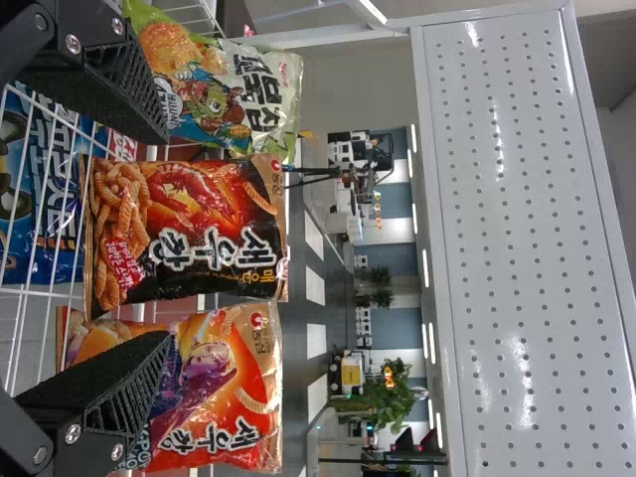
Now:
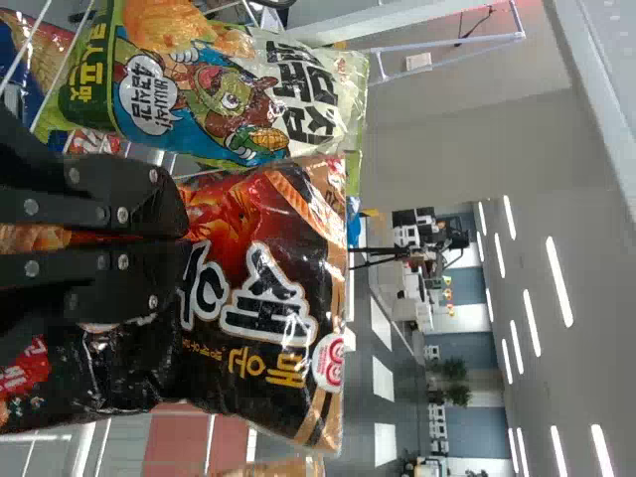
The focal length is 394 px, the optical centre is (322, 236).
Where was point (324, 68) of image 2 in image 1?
[272, 74]
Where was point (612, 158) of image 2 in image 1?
[423, 156]
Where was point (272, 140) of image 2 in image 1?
[241, 132]
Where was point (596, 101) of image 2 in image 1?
[423, 122]
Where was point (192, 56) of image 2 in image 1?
[188, 75]
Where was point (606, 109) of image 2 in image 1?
[426, 127]
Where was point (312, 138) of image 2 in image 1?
[265, 128]
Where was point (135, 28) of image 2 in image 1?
[150, 56]
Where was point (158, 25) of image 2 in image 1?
[164, 52]
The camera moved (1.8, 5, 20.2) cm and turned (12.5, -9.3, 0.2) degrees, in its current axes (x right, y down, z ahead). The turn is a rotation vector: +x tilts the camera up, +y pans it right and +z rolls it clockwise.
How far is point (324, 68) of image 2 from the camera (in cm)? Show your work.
Same point in image 1: (272, 74)
Lens distortion: small
Without the rotation = (272, 74) rotated by (-12.5, 9.3, -0.2) degrees = (337, 169)
Parallax in y = 169 - 68 = 101 px
Pixels from centre = 169 - 236 = -67 px
Depth = (focal length * move down - pixels from centre * move ahead) / parallax = (394 * 5 - (-67) * 20.2) / 101 = (1970 - (-1353.4)) / 101 = 3323.4 / 101 = 32.9 cm
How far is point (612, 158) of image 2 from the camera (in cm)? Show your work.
Same point in image 1: (423, 156)
Lens distortion: small
Without the rotation = (423, 156) rotated by (-12.5, 9.3, -0.2) degrees = (492, 241)
Parallax in x = 492 - 612 = -120 px
Pixels from centre = 492 - 322 = 170 px
Depth = (focal length * move right - pixels from centre * move ahead) / parallax = (394 * 1.8 - 170 * 20.2) / (-120) = (709.2 - 3434) / (-120) = -2724.8 / (-120) = 22.7 cm
